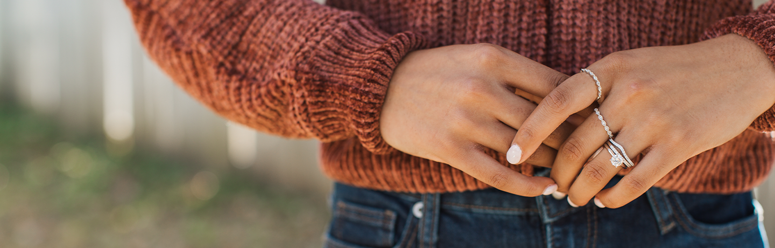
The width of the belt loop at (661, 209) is 10 millimetres.
